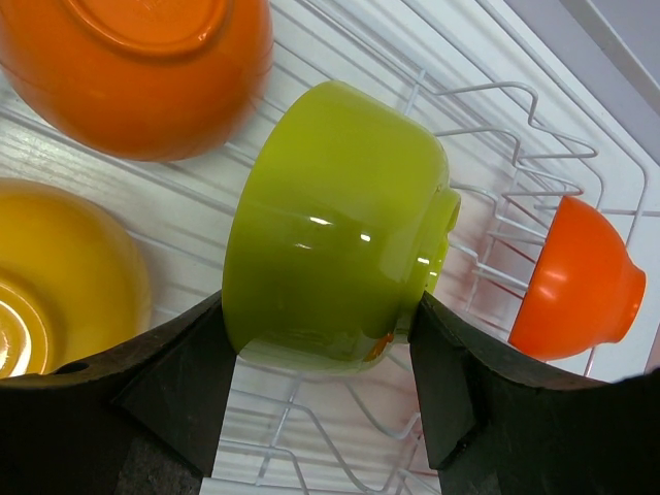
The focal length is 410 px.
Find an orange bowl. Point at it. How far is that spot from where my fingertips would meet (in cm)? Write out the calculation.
Where the fingertips would meet: at (323, 295), depth ≈ 14.9 cm
Orange bowl: at (585, 293), depth ≈ 22.3 cm
Forward = object depth - fingertip depth = 22.3 - 14.9 = 7.4 cm
Right of the fingertips ≈ 14.3 cm
Down from the fingertips ≈ 0.8 cm
Distance = √(forward² + right² + down²) = √(7.4² + 14.3² + 0.8²) = 16.1 cm
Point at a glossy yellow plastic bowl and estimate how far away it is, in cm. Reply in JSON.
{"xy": [74, 281], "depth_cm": 14.1}
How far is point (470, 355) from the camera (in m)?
0.084
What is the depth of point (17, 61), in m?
0.139
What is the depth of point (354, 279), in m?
0.110
